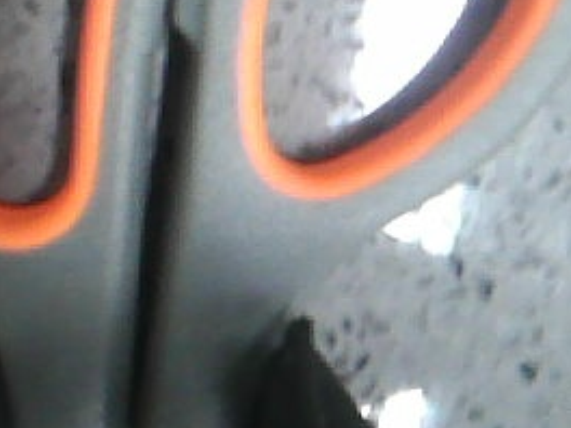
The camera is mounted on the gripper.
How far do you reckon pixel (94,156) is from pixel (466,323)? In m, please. A straight line from pixel (94,156) to pixel (466,323) would be 0.048 meters long.
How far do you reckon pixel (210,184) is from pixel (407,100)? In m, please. A straight line from pixel (210,184) to pixel (407,100) would be 0.025 meters long.
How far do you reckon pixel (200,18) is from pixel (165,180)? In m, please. A straight line from pixel (200,18) to pixel (165,180) would be 0.020 meters long.
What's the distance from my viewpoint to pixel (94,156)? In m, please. Relative to the camera, pixel (94,156) sits at a depth of 0.120 meters.
